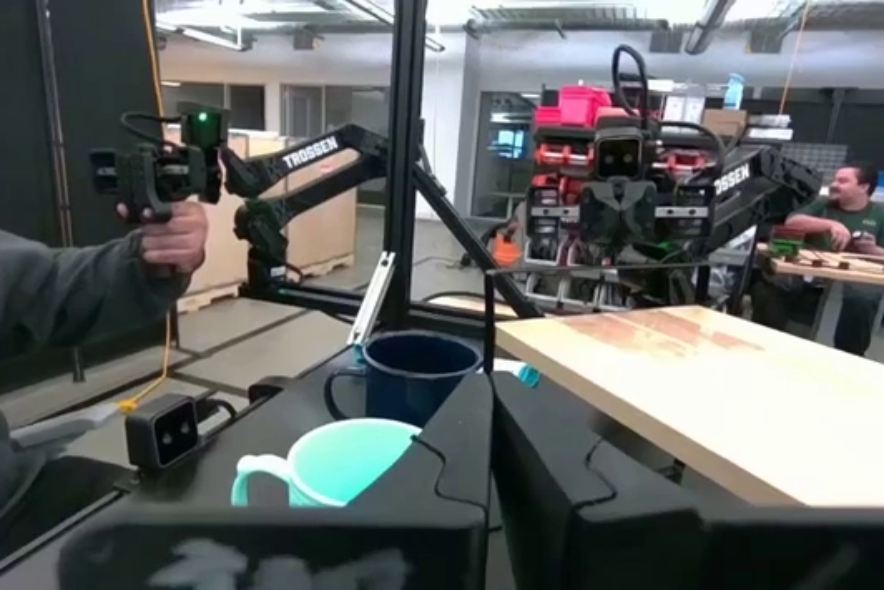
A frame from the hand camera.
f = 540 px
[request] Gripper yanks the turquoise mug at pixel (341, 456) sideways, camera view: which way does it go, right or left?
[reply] right
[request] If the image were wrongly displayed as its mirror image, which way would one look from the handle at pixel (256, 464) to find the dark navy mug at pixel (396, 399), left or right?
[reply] left
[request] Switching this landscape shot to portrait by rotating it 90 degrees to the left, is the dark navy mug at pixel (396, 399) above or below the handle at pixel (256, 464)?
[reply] above
